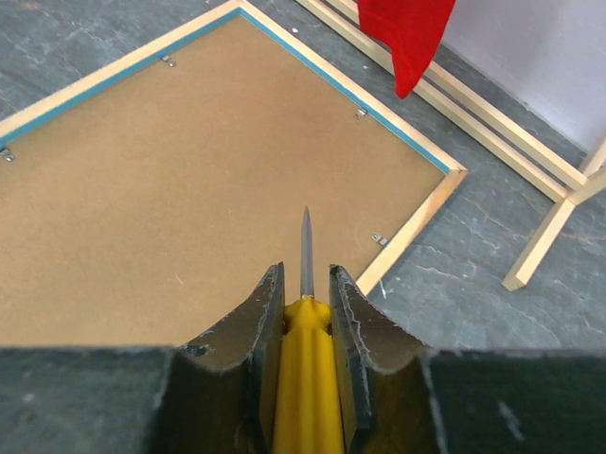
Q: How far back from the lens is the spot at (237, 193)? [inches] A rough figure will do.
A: 15in
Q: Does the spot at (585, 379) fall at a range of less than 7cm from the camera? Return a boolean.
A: true
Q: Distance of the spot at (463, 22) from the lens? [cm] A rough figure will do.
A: 52cm
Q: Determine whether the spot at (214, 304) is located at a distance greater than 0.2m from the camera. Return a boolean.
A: true
